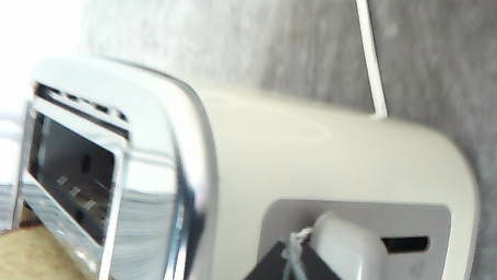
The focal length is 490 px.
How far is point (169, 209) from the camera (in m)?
0.154
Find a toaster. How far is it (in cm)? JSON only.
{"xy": [166, 179], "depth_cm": 15.7}
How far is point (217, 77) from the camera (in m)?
0.500
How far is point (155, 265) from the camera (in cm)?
15.7
